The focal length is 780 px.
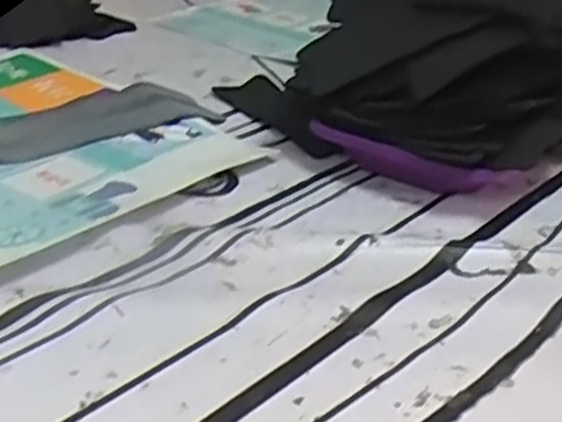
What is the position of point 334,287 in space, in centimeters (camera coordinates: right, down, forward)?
(3.6, 5.1, 51.7)

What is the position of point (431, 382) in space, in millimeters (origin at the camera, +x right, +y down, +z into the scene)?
(86, 98, 439)

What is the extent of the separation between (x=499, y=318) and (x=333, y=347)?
0.111m

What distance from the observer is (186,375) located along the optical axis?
0.439 m

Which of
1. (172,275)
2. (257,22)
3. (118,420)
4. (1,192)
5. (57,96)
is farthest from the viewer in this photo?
(257,22)

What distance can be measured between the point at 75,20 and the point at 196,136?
0.363 m

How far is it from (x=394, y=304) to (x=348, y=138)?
0.190 meters

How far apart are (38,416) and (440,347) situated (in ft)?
0.763

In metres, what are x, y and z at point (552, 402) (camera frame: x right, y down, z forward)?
(0.151, 0.106, 0.426)

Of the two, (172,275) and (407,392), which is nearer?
(407,392)

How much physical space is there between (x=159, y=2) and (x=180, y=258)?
70.2cm

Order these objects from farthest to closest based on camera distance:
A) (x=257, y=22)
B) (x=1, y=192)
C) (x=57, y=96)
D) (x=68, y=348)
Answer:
(x=257, y=22) → (x=57, y=96) → (x=1, y=192) → (x=68, y=348)

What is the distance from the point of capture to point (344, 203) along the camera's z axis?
0.614 metres

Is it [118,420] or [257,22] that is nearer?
[118,420]

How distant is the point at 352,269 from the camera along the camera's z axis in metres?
0.533

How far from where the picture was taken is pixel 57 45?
921 mm

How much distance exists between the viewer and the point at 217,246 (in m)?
0.550

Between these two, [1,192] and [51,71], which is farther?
[51,71]

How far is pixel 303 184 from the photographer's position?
64.3 centimetres

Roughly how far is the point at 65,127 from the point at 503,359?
44.0 centimetres

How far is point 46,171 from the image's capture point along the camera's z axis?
0.631 m

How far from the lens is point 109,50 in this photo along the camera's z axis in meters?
0.903

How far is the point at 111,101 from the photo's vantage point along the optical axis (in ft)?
2.445
